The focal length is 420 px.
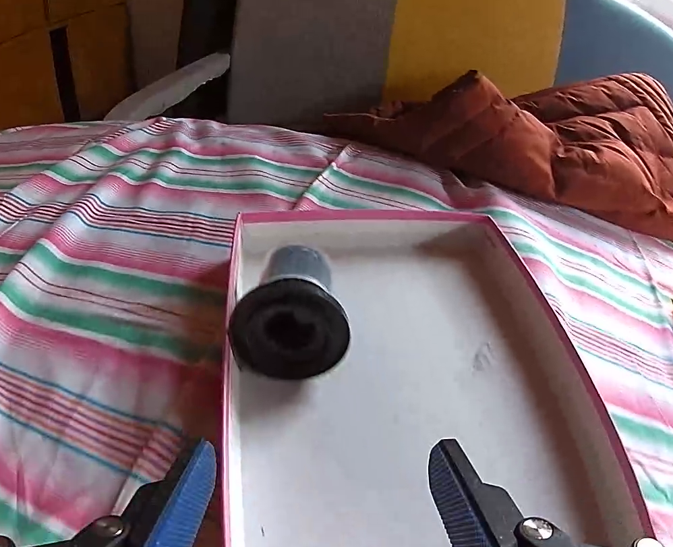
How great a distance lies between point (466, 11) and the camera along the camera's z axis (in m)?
0.761

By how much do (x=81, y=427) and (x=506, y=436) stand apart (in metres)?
0.230

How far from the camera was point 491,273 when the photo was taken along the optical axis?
0.955ft

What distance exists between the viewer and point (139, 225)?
0.319 metres

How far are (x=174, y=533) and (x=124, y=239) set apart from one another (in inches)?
11.06

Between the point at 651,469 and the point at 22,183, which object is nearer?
the point at 651,469

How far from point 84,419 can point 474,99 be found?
0.414m

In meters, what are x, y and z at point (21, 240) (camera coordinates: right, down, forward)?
(-0.291, -0.043, 0.305)

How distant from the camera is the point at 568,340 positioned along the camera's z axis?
21.4 cm

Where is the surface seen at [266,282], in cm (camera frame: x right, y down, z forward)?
(-3.3, 0.4, 19.3)

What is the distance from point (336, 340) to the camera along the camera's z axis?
19.9 centimetres

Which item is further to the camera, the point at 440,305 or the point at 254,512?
the point at 440,305

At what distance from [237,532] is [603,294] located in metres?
0.335

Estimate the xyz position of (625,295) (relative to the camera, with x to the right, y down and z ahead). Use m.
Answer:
(0.267, 0.010, 0.315)

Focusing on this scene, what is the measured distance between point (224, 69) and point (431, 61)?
0.485 metres

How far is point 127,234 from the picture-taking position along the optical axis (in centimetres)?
31.1

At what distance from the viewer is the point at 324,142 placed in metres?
0.444

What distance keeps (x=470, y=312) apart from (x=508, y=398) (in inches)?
2.66

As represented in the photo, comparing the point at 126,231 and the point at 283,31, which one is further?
the point at 283,31

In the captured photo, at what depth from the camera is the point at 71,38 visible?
33.97 inches

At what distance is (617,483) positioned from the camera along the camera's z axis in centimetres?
15.5

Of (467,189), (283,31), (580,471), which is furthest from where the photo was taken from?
(283,31)

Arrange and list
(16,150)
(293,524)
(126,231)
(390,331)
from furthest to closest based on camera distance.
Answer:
(16,150) > (126,231) > (390,331) > (293,524)
